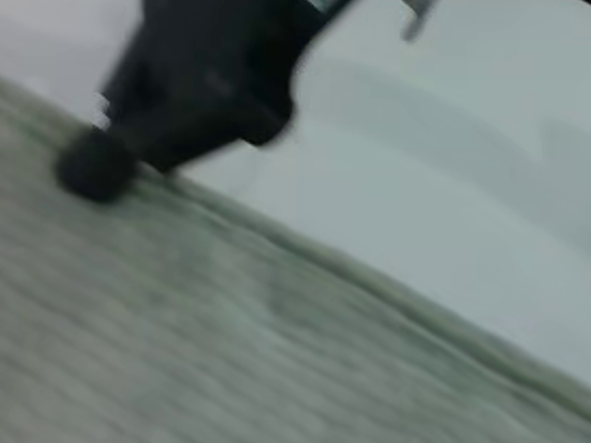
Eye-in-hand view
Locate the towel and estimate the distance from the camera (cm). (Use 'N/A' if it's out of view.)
(142, 424), 35.7cm

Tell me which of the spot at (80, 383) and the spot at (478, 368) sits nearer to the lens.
spot at (80, 383)

